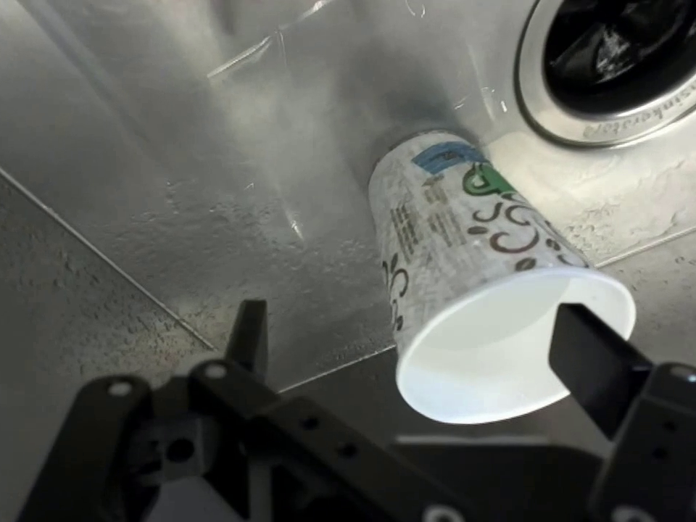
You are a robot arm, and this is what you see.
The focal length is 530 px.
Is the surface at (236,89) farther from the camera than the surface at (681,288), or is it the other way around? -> surface at (681,288)
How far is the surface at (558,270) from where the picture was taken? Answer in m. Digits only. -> 0.176
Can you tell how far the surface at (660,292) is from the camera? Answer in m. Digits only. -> 0.364
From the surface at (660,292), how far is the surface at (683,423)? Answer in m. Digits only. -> 0.304
